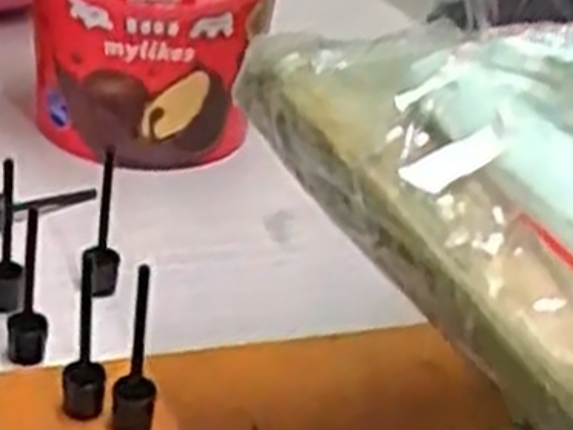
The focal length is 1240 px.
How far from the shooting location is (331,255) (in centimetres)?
53.9

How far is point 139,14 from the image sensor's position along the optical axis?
53.1cm

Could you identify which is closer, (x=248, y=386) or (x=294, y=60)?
(x=294, y=60)

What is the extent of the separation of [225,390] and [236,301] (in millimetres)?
81

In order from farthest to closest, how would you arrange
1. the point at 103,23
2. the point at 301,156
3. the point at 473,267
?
the point at 103,23 → the point at 301,156 → the point at 473,267

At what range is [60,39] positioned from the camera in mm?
553

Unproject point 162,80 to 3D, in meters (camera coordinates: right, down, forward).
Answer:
(-0.055, -0.060, 0.548)

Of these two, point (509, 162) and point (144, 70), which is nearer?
point (509, 162)

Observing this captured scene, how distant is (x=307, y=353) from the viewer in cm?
46.3

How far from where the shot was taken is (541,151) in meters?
0.30

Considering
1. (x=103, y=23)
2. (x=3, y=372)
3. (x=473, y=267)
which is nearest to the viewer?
(x=473, y=267)

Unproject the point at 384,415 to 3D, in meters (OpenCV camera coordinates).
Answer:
(0.034, 0.070, 0.443)

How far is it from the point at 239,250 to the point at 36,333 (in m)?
0.12

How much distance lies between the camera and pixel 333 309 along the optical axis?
522 millimetres

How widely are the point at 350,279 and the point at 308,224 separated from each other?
0.04 metres

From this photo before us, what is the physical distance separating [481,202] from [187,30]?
26.3 centimetres

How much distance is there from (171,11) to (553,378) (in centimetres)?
32.3

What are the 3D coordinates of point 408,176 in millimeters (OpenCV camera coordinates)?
(30, -9, 306)

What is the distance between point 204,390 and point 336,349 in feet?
0.19

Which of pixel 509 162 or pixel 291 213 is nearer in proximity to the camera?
pixel 509 162

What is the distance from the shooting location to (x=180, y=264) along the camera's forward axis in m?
0.51

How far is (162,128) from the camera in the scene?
55.9 cm

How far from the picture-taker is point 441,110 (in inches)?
12.75
